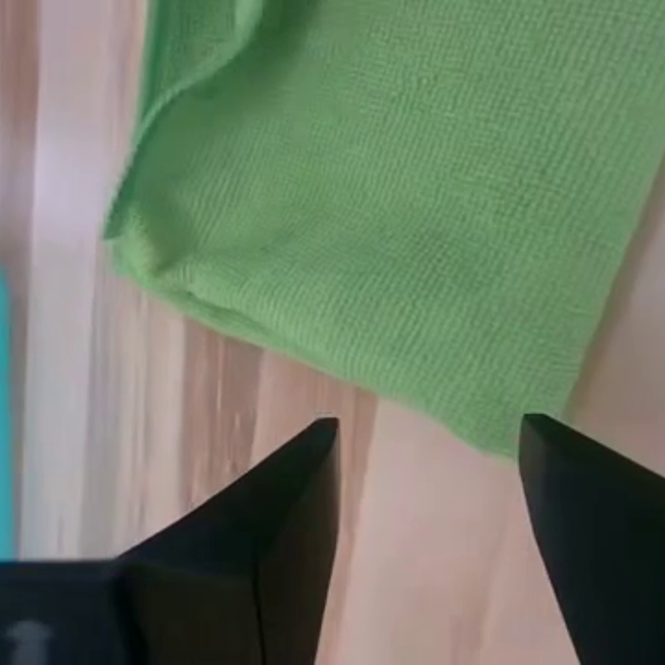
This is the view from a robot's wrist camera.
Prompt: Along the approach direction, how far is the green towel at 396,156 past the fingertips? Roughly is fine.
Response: 7 centimetres

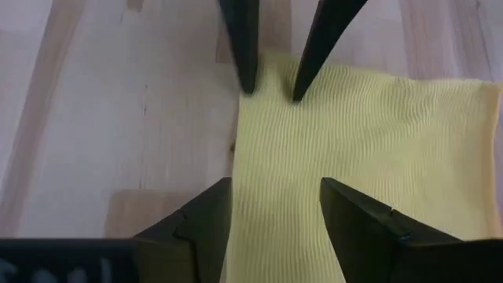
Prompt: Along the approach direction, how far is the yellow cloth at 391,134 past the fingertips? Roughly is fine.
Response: 5 centimetres

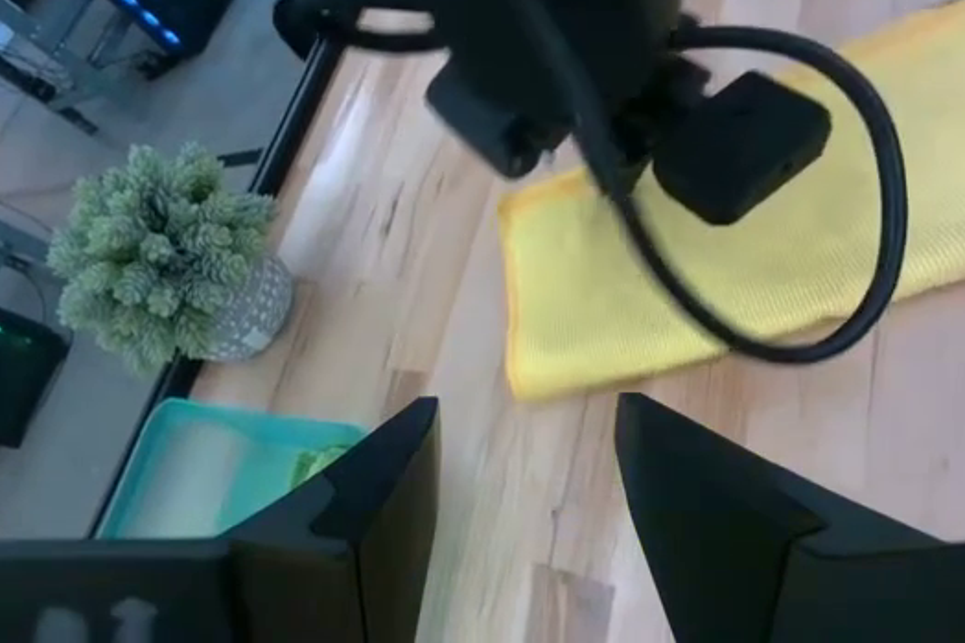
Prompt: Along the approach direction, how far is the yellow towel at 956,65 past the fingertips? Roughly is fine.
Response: 20 centimetres

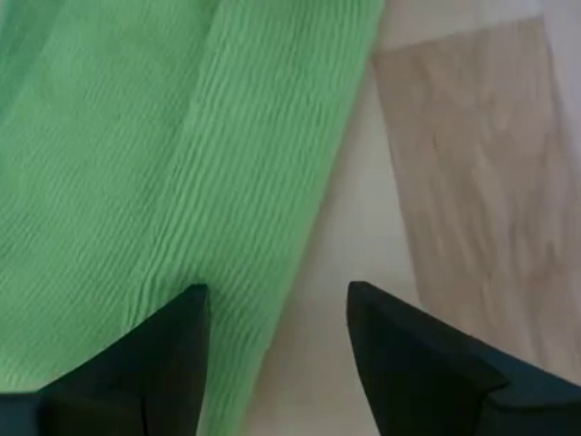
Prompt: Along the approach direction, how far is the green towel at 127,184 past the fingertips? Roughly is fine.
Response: 3 centimetres

